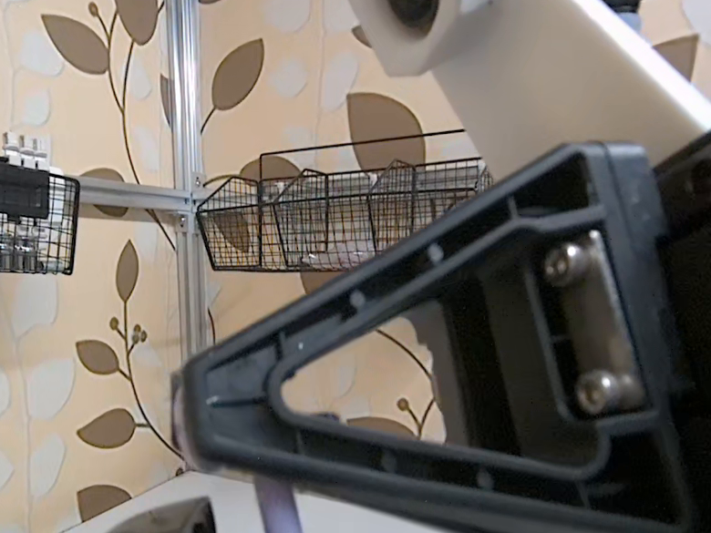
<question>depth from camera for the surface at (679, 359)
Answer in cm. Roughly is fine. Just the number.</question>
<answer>11</answer>
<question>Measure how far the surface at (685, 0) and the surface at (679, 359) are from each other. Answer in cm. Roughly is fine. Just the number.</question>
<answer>74</answer>
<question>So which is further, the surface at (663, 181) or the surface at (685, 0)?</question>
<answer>surface at (685, 0)</answer>
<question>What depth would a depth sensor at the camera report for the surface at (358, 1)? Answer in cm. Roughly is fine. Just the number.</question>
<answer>16</answer>
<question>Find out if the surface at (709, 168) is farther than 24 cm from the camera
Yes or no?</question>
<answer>no</answer>
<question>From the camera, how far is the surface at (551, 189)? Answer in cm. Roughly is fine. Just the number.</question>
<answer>12</answer>
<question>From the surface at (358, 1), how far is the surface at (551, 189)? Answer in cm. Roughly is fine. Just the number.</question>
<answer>7</answer>
